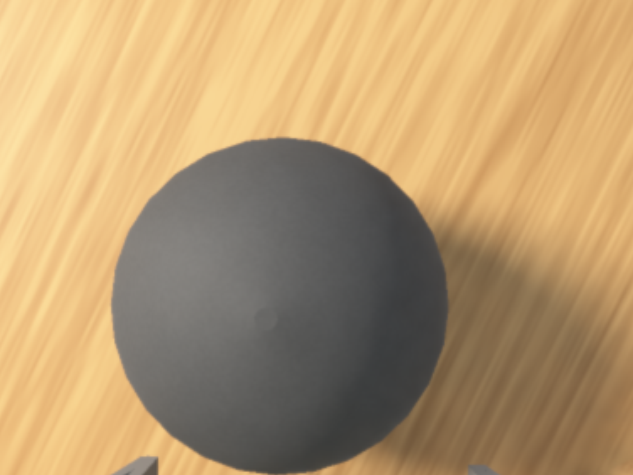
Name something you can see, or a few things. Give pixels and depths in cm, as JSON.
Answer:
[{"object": "ball", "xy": [280, 305], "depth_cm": 8.9}]

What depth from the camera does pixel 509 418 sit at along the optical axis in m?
0.153

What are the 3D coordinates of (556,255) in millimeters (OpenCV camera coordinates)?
(62, 5, 154)

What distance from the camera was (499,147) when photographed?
15.6cm

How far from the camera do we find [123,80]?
158mm

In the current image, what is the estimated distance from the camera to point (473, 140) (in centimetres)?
15.6

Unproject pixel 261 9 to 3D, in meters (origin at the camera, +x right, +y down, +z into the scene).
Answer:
(-0.014, -0.059, 0.158)

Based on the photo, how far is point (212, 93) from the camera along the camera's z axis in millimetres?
158

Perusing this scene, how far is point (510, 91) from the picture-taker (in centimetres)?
15.6

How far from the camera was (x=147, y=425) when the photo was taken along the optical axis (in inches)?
6.08

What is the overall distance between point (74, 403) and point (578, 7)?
16.7 centimetres

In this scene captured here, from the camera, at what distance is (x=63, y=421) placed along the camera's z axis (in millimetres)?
155
